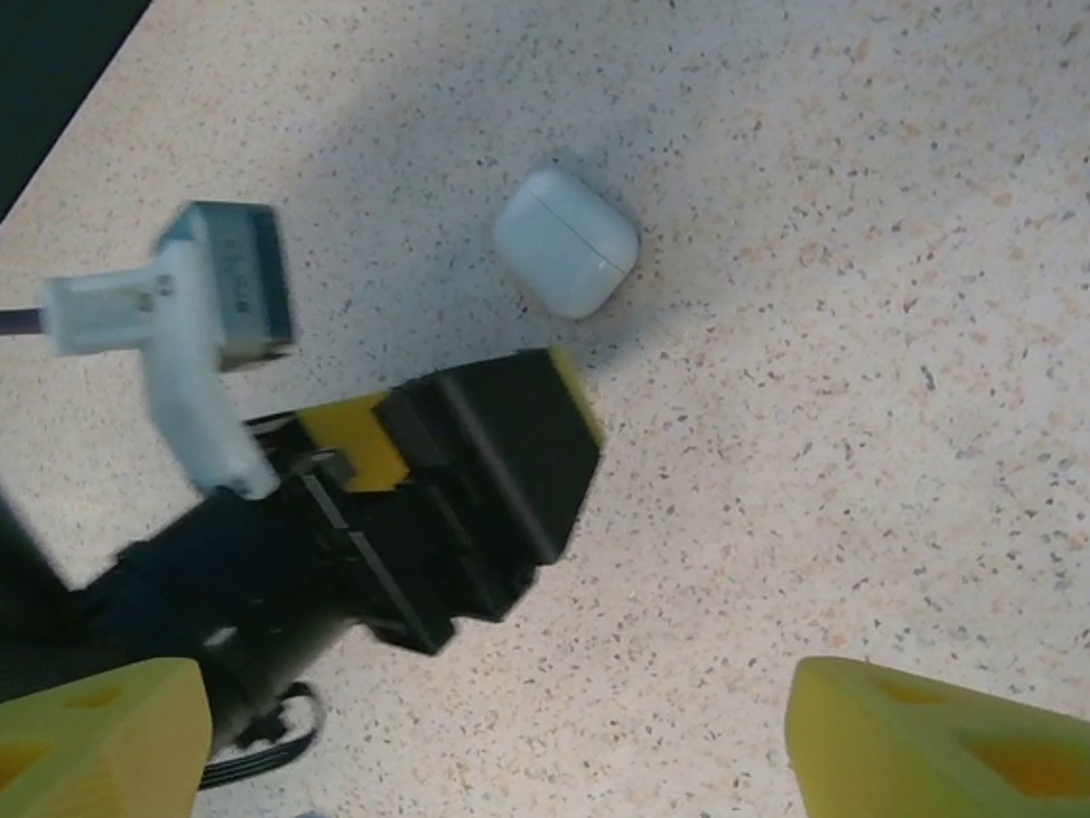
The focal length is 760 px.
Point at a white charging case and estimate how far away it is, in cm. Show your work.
Location: (561, 236)
Endpoints: (526, 286), (601, 200)
Size in pixels = sqrt((601 - 526)^2 + (286 - 200)^2) = 114 px
Actual size ≈ 4.3 cm
Distance = focal length * actual size / size in pixels = 760 * 4.3 / 114 = 28.7 cm
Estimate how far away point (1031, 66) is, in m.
0.23
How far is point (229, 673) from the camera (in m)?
0.18
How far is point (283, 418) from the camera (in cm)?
22.0
